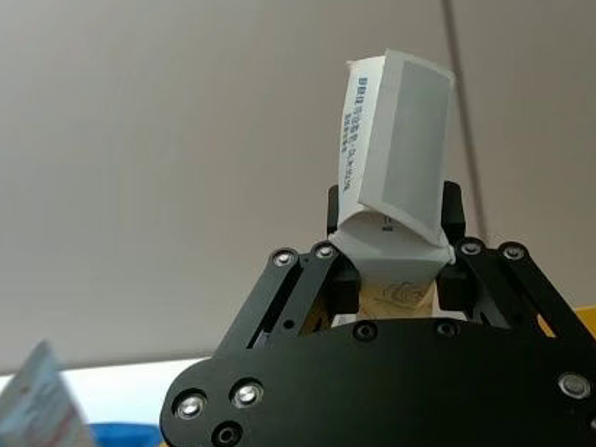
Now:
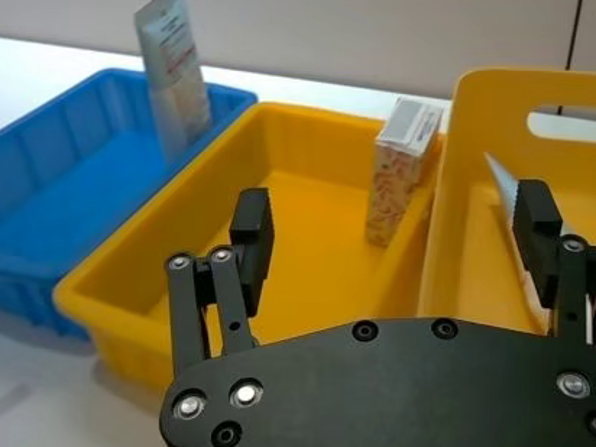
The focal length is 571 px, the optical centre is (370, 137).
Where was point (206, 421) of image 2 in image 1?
on the gripper
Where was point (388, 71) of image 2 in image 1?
hidden
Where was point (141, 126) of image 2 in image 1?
out of view
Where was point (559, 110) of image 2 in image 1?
hidden
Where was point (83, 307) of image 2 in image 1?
out of view
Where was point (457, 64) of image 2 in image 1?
hidden
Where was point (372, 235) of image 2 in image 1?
out of view
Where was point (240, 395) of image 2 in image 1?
on the gripper
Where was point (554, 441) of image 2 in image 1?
on the gripper
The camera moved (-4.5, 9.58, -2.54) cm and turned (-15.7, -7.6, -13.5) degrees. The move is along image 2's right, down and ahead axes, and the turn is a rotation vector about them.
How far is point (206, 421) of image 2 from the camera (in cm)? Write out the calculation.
In image 1: it moves with the camera, so can't triangulate
Depth ≈ 10.3 cm
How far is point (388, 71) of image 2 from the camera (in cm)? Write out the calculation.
In image 1: hidden, so can't triangulate
Depth ≈ 65.3 cm
